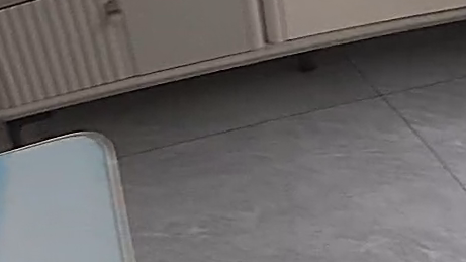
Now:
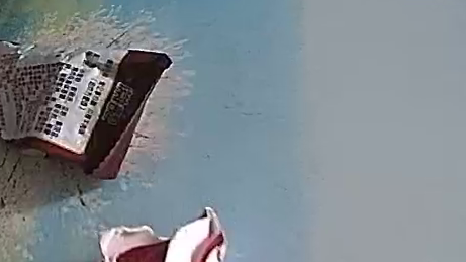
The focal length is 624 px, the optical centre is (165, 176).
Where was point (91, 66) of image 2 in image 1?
out of view
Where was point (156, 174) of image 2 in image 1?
out of view
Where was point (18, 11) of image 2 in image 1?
out of view
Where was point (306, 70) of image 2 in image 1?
out of view
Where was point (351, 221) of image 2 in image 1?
out of view
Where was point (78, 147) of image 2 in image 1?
out of view
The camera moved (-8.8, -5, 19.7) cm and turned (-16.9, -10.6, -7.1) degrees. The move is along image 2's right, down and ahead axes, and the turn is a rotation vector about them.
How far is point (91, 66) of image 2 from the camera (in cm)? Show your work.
Same point in image 1: out of view, so can't triangulate
Estimated depth ~ 20.8 cm
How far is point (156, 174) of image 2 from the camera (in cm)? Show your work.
Same point in image 1: out of view, so can't triangulate
Estimated depth ~ 22.0 cm
